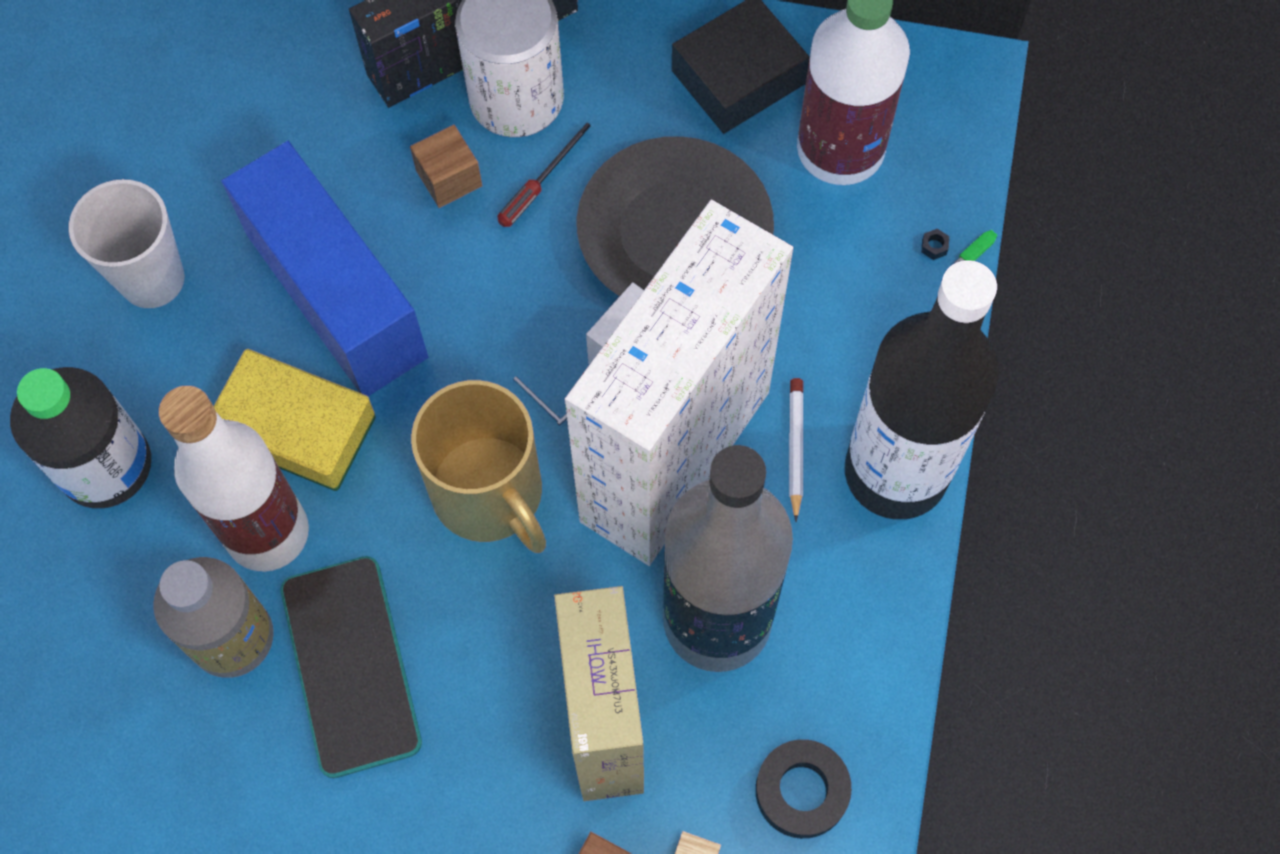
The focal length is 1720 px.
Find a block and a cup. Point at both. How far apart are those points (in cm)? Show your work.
Block: at (446, 166), depth ≈ 128.7 cm
Cup: at (126, 234), depth ≈ 127.5 cm
Offset in the image plane ≈ 24.1 cm
Depth offset = 128.7 - 127.5 = 1.2 cm
Distance = √(offset in the image plane² + depth offset²) = √(24.1² + 1.2²) = 24.1 cm
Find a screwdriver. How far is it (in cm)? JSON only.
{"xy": [533, 186], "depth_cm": 130.9}
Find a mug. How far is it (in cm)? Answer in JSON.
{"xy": [477, 455], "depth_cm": 123.9}
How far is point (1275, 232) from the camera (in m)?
2.053
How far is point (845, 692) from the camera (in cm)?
117.9
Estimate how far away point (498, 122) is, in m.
1.319
